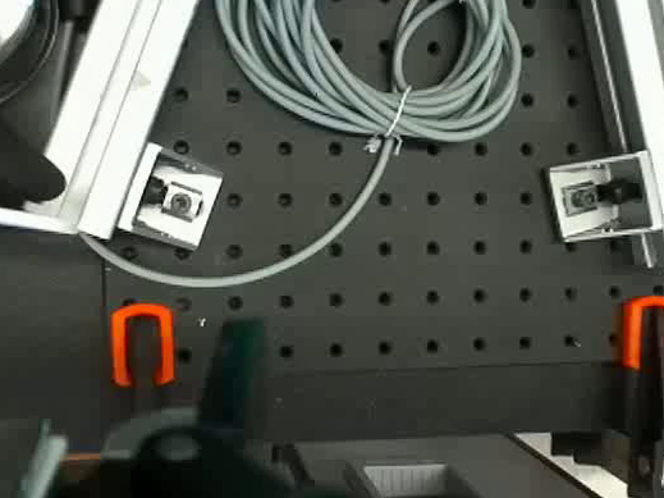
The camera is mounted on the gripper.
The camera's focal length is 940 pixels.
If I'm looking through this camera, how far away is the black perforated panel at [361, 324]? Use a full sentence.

From the viewpoint of this photo, the black perforated panel at [361, 324] is 49.3 cm away.

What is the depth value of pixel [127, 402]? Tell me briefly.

Pixel [127, 402] lies at roughly 47.7 cm from the camera.

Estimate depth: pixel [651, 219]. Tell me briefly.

Pixel [651, 219] has a depth from the camera of 48.9 cm.

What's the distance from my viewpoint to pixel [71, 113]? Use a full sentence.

In this image, the depth of pixel [71, 113] is roughly 43.5 cm.

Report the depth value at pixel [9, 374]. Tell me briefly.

The distance between the lens and pixel [9, 374] is 46.9 cm.

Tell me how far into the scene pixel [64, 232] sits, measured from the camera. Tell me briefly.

The camera's distance to pixel [64, 232] comes out to 43.3 cm.

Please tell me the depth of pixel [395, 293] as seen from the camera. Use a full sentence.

Relative to the camera, pixel [395, 293] sits at a depth of 49.5 cm.

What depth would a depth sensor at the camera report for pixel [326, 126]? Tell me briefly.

The camera's distance to pixel [326, 126] comes out to 47.9 cm.

